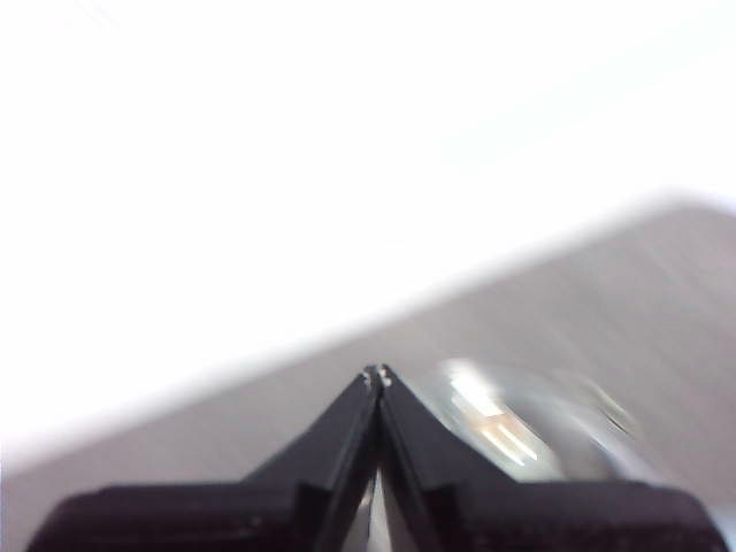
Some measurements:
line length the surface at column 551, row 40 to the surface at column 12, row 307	89.0 centimeters
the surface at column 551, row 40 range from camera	84.9 centimeters
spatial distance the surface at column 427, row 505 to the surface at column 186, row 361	81.9 centimeters
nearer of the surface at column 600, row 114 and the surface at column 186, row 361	the surface at column 186, row 361
